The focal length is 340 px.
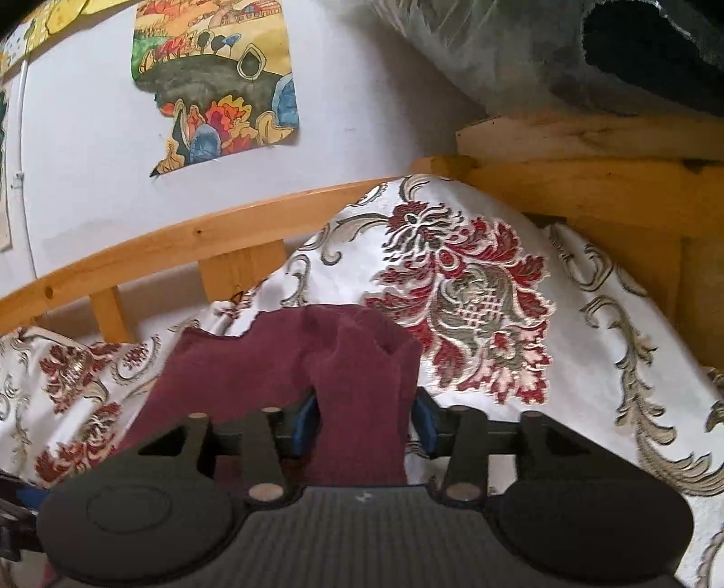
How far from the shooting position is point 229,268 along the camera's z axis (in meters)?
0.411

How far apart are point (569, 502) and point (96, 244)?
0.607 metres

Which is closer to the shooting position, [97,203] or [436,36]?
[436,36]

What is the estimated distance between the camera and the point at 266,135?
1.403 ft

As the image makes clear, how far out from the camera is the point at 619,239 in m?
0.212

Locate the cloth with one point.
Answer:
(362, 385)

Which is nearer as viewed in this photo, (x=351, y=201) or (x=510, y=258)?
(x=510, y=258)

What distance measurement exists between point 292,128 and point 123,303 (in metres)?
0.358

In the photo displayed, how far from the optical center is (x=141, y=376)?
318 millimetres

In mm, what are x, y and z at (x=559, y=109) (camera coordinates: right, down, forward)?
(164, -177, 213)

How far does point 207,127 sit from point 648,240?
1.797ft

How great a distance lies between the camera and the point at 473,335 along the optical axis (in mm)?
218

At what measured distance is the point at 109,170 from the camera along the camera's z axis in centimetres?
37.5

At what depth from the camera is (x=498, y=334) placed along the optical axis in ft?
0.709

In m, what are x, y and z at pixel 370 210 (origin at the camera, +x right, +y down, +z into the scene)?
(0.003, -0.103, 0.314)

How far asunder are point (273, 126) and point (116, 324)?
369 mm

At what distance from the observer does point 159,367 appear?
1.080 ft

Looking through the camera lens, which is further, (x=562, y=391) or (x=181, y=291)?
(x=181, y=291)
